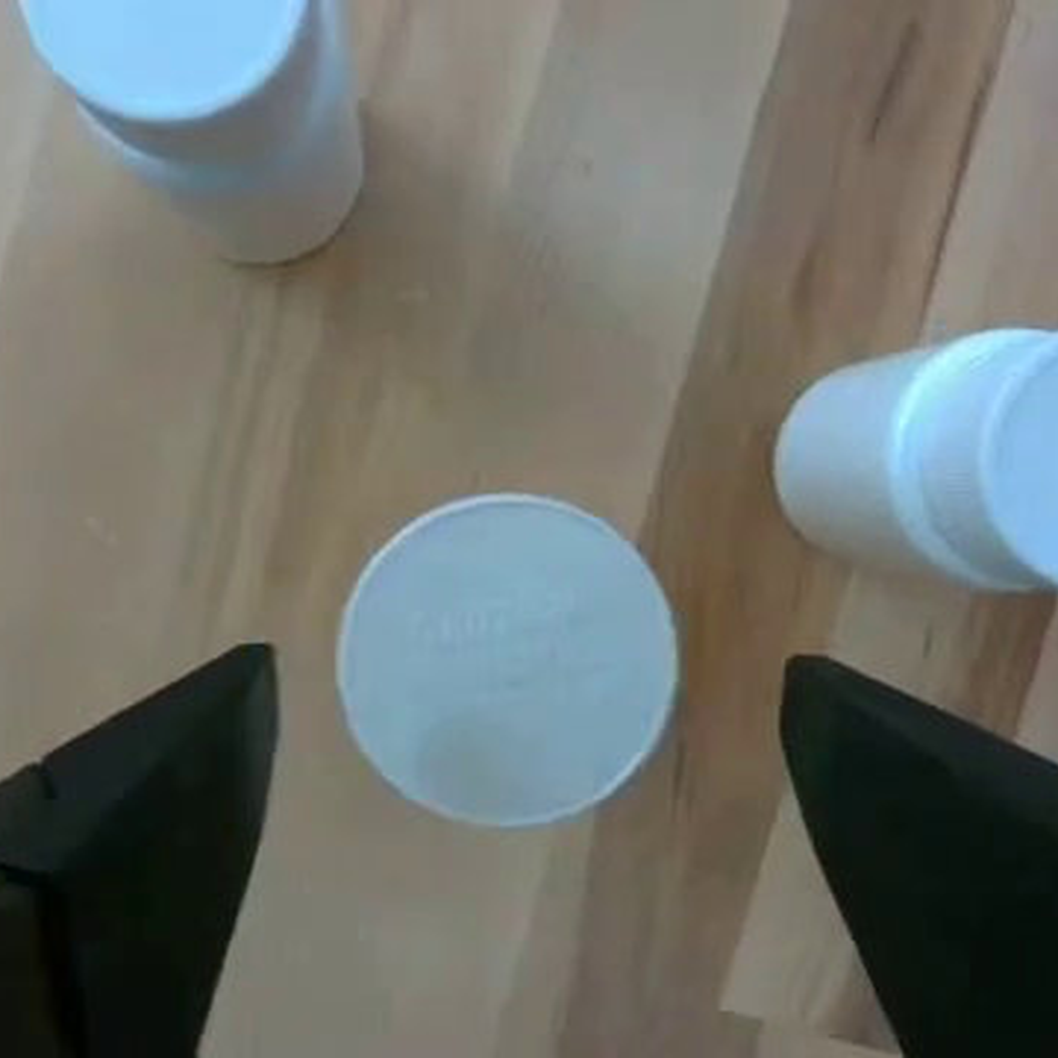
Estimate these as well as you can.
How wide is the orange bottle at (506, 659) from the gripper's point of view? Answer in a sentence.
For the orange bottle at (506, 659), the width is 4.4 cm.
